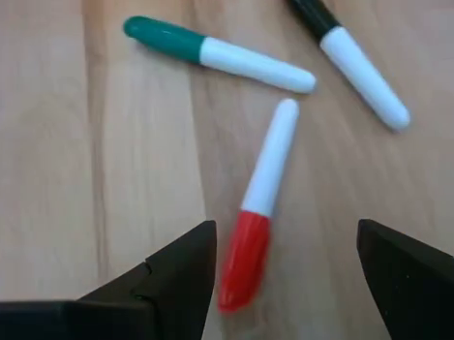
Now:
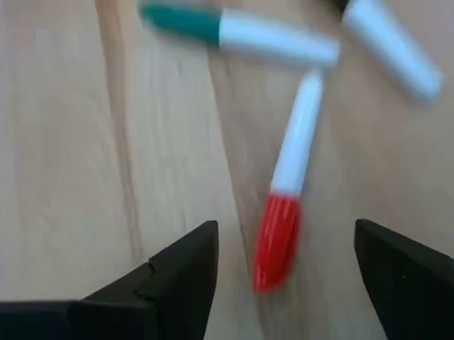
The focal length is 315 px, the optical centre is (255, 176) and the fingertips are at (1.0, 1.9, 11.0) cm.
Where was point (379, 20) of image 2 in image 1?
[355, 51]
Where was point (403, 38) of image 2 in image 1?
[377, 69]
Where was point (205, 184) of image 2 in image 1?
[177, 197]
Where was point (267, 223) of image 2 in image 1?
[236, 240]
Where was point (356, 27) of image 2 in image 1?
[333, 54]
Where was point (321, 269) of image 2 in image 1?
[289, 291]
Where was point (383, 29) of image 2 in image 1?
[359, 59]
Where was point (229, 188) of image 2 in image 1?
[201, 202]
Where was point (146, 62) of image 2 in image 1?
[128, 74]
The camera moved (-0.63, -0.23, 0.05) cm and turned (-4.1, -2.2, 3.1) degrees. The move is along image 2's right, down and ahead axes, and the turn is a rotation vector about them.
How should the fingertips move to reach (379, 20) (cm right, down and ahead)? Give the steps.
Match in image 1: (355, 51)
Lens distortion: small
Without the rotation = (355, 51) rotated by (4.1, 2.2, -3.1) degrees = (364, 16)
Parallax in x = 364 - 379 = -15 px
Pixels from centre = 364 - 255 = 109 px
Depth = (focal length * move right - pixels from centre * move ahead) / parallax = (315 * (-0.63) - 109 * 0.05) / (-15) = (-198.45 - 5.45) / (-15) = -203.9 / (-15) = 13.6 cm
Right of the camera = (x - centre x) * depth / focal length = (379 - 255) * 13.6 / 315 = 5.4 cm
Down from the camera = (y - centre y) * depth / focal length = (20 - 176) * 13.6 / 315 = -6.7 cm
From the fingertips = (right, down, depth) - fingertips = (5.4, -6.7, 13.6) - (1.0, 1.9, 11.0) = (4.4, -8.6, 2.6) cm
Would closing now pinch that exact spot? no
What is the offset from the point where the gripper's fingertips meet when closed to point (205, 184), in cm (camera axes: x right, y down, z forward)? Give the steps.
Match in image 1: (177, 197)
Lens distortion: small, but the point shifts too little to triangulate reliably
Estimated depth: about 12.8 cm
Right of the camera = (x - centre x) * depth / focal length = (205 - 255) * 12.8 / 315 = -2.0 cm
Down from the camera = (y - centre y) * depth / focal length = (184 - 176) * 12.8 / 315 = 0.3 cm
From the fingertips = (right, down, depth) - fingertips = (-2.0, 0.3, 12.8) - (1.0, 1.9, 11.0) = (-3.0, -1.6, 1.8) cm
Would closing now pinch that exact spot? no
